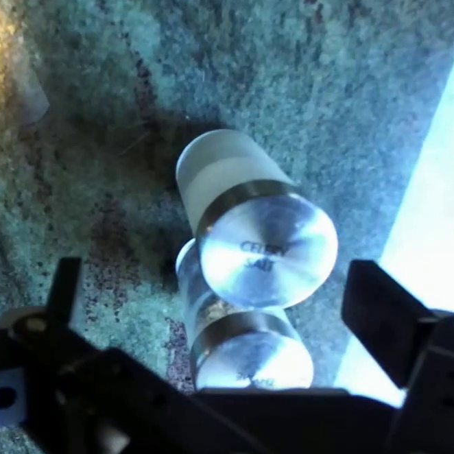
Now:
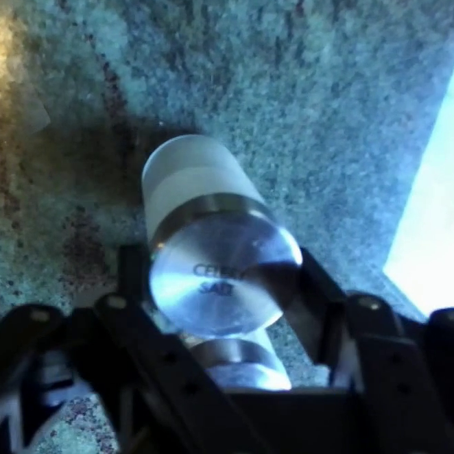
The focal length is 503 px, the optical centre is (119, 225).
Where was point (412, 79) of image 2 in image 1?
[418, 83]
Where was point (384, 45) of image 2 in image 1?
[394, 50]
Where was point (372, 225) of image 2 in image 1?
[378, 217]
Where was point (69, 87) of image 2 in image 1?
[104, 81]
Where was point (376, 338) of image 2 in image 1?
on the gripper
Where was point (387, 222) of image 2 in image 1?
[391, 214]
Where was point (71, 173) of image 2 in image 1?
[102, 161]
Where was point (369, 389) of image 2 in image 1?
on the gripper
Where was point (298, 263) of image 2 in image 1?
moved
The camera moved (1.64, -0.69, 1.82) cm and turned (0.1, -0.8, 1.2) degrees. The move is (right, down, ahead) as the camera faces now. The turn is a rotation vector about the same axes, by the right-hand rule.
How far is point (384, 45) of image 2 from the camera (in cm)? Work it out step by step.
In image 1: (394, 50)
Lens distortion: small
Without the rotation = (394, 50) rotated by (-0.1, 0.8, -1.2) degrees = (399, 44)
Shift in x = 399 - 384 = 15 px
Pixels from centre = 399 - 119 = 280 px
Depth = (focal length * move right - pixels from centre * move ahead) / shift = (503 * 1.64 - 280 * 1.82) / 15 = (824.92 - 509.6) / 15 = 315.32 / 15 = 21.0 cm
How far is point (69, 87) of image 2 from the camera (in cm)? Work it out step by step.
In image 1: (104, 81)
Lens distortion: small
Without the rotation = (104, 81) rotated by (-0.1, 0.8, -1.2) degrees = (108, 82)
Shift in x = 108 - 69 = 39 px
Pixels from centre = 108 - 119 = -11 px
Depth = (focal length * move right - pixels from centre * move ahead) / shift = (503 * 1.64 - (-11) * 1.82) / 39 = (824.92 - (-20.02)) / 39 = 844.94 / 39 = 21.7 cm
